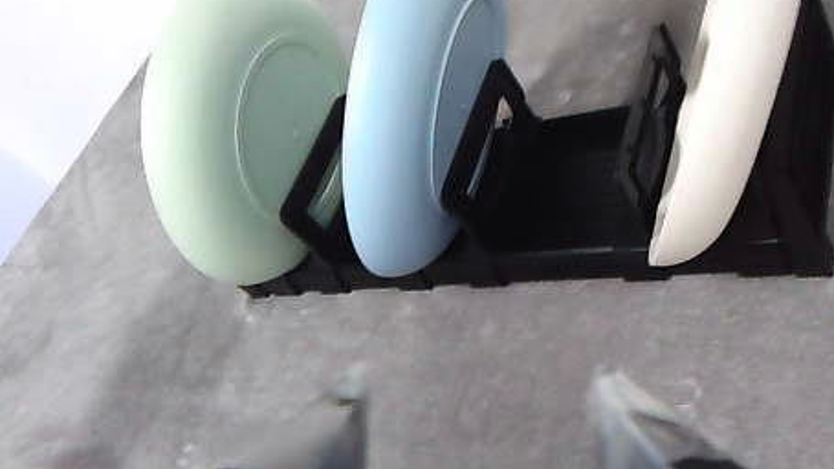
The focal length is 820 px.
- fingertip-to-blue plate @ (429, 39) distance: 26.2 cm
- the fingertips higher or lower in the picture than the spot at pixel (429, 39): lower
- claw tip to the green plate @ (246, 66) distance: 38.6 cm
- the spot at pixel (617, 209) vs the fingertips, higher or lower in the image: higher
